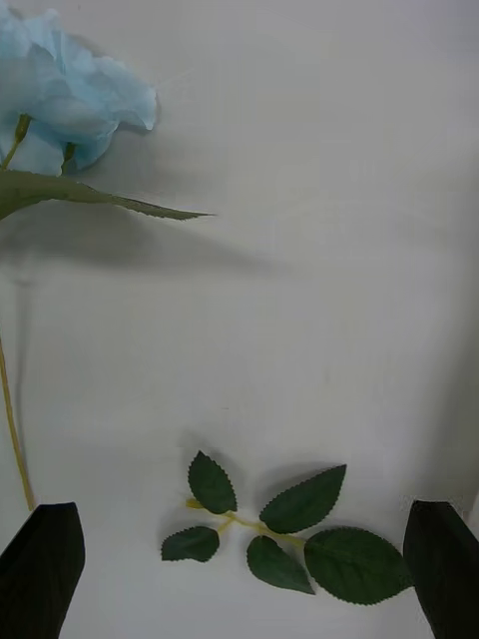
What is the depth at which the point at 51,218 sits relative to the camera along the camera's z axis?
0.653 ft

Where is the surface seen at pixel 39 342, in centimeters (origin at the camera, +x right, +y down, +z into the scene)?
(-10.9, 1.2, 21.9)

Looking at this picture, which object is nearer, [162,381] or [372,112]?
[372,112]

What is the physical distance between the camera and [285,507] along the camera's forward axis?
229 millimetres

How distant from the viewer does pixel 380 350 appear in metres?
0.201

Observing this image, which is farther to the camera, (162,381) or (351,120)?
(162,381)

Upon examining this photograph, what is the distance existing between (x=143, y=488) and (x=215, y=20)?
9.78 inches

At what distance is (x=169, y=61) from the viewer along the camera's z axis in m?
0.174

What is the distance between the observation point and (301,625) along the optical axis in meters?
0.257

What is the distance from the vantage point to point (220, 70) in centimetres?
17.3

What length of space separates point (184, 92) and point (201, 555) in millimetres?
258

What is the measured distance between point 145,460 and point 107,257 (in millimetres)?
121

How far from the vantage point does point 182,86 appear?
0.177 meters

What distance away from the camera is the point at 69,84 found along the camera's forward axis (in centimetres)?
13.7

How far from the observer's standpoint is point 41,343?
0.219m

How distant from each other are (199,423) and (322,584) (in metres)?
0.124

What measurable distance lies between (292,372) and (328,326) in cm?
3.1

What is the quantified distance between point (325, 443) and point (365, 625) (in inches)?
5.42

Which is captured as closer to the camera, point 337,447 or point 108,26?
point 108,26

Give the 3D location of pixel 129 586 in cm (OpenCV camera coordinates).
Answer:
(-7.1, 18.0, 26.3)

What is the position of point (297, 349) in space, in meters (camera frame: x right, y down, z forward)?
(0.033, 0.015, 0.205)
